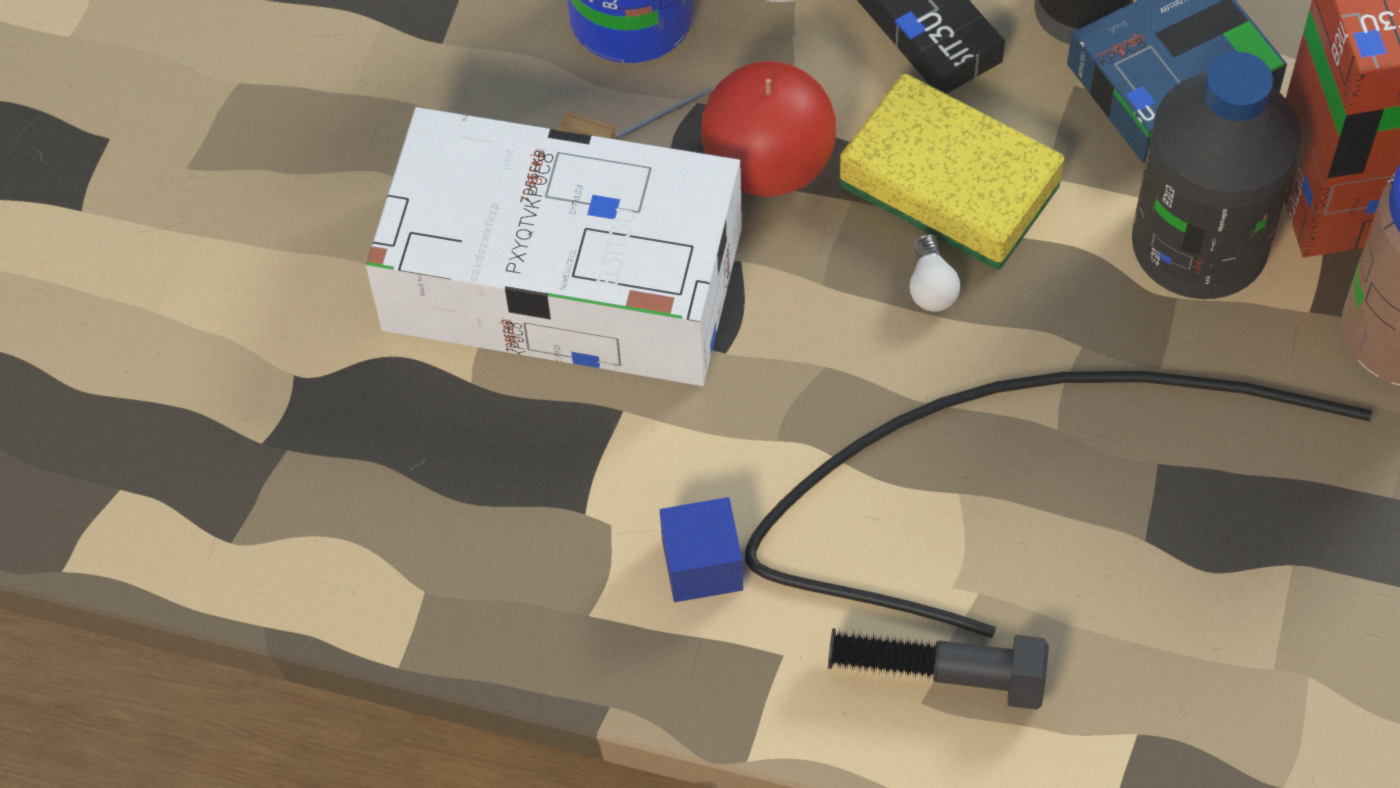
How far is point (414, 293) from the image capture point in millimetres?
1379

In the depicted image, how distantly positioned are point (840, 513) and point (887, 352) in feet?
0.30

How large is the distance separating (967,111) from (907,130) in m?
0.03

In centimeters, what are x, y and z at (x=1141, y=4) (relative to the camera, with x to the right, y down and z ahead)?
(22.8, -20.1, 146.9)

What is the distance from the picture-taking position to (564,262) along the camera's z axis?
4.469 feet

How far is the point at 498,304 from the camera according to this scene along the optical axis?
4.499 ft

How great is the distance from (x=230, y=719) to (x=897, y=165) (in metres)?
0.88

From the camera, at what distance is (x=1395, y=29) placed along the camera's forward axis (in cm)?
129.8

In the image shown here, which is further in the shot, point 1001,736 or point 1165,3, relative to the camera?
point 1165,3

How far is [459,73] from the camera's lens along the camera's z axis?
1495mm

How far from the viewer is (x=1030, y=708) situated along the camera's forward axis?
1.30 meters

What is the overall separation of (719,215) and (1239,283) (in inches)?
10.35

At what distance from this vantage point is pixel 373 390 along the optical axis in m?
1.40

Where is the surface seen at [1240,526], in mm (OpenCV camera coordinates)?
(258, 63, 1356)

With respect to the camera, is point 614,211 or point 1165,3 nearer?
point 614,211

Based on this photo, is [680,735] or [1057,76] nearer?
[680,735]

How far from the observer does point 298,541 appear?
4.478ft
